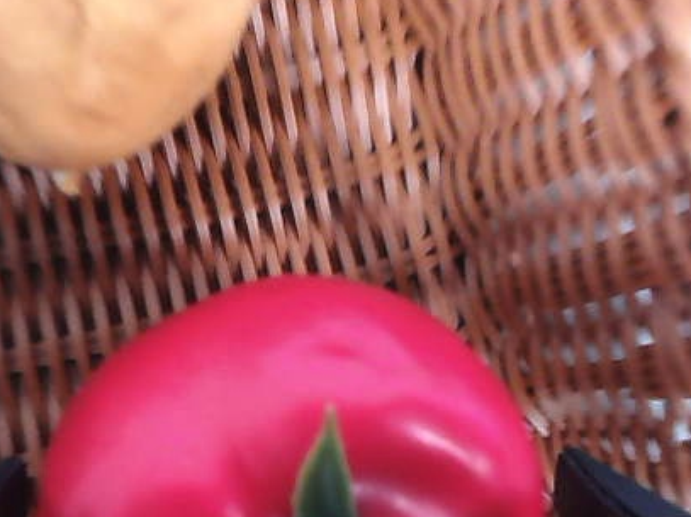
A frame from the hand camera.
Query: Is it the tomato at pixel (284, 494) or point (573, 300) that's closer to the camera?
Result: Looks like the tomato at pixel (284, 494).
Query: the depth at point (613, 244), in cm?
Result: The camera is 13.8 cm from point (613, 244).
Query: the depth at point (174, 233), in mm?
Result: 163 mm.
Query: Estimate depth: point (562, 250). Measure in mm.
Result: I'd estimate 148 mm.
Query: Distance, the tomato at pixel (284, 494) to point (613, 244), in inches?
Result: It comes to 3.0 in.
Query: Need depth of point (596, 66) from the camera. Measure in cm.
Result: Close to 13.3 cm.
